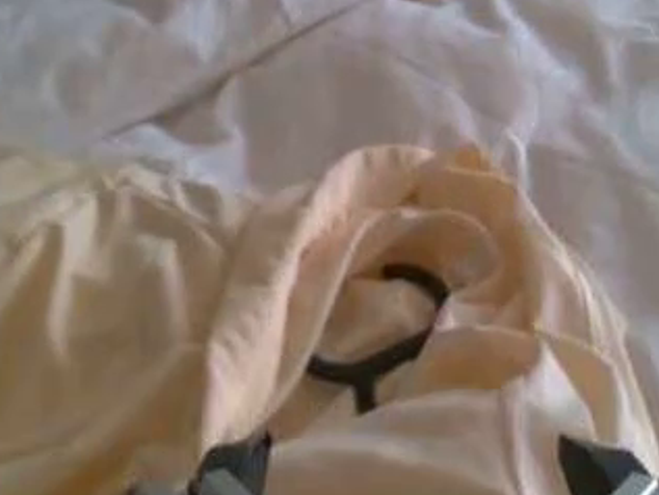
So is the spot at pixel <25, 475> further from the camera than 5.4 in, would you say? yes
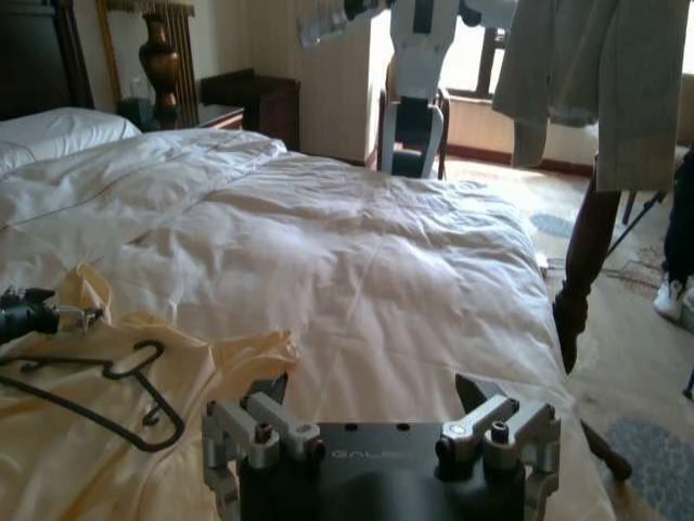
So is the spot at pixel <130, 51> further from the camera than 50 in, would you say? yes
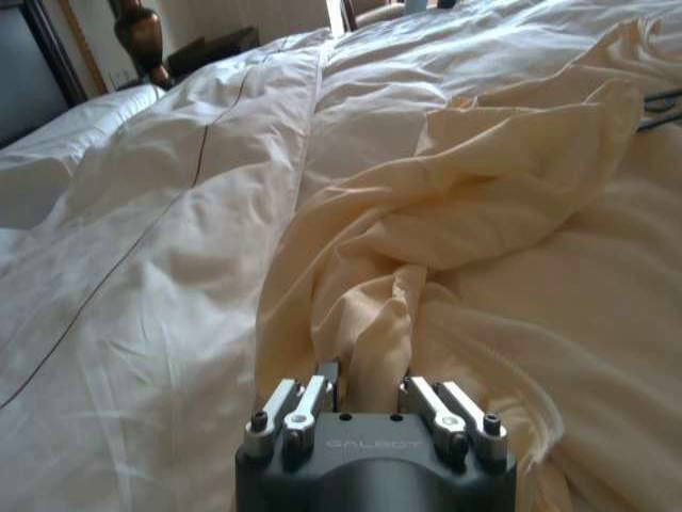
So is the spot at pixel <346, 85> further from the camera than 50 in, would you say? no
